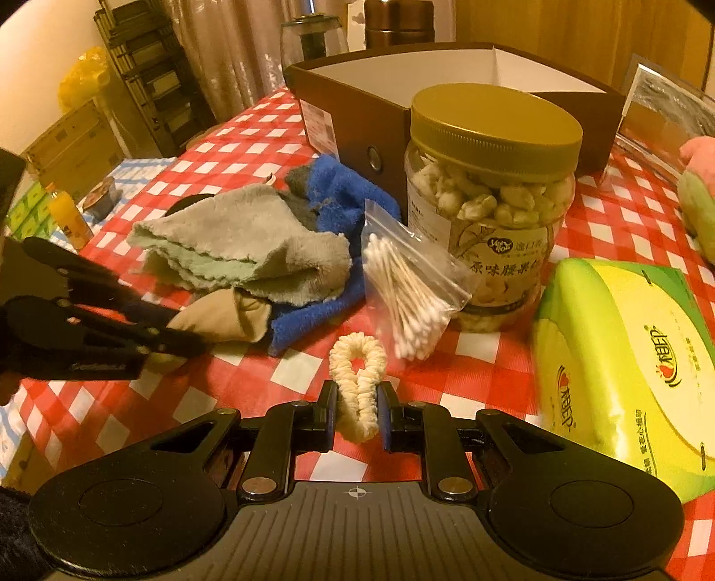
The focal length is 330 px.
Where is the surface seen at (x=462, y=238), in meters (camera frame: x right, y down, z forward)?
(0.053, -0.035, 0.159)

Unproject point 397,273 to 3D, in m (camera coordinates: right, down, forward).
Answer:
(0.025, -0.022, 0.198)

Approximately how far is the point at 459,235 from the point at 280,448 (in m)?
0.13

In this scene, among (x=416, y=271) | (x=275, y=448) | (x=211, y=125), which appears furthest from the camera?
(x=211, y=125)

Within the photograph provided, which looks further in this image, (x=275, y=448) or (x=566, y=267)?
(x=566, y=267)

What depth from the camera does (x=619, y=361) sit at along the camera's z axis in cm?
10.5

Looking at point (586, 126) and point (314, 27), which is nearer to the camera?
point (586, 126)

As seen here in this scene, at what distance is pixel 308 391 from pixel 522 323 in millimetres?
151

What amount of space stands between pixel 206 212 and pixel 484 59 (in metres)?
0.47

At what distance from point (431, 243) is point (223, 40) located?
202.9 cm

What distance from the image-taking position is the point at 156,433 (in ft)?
0.62

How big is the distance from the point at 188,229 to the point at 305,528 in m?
0.26

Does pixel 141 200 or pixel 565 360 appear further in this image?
pixel 141 200

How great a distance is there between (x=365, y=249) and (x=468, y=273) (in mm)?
76

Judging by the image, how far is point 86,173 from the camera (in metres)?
1.04

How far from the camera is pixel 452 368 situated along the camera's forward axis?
0.659ft

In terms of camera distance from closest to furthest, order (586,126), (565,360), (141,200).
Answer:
(565,360), (586,126), (141,200)

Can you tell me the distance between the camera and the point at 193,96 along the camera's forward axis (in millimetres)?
1722

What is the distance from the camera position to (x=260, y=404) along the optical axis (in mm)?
202

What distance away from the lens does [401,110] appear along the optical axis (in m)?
0.18

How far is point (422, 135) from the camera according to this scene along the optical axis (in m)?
0.14

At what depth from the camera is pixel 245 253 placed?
0.24m

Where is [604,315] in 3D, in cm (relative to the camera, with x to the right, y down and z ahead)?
(11.1, 0.3, 11.9)
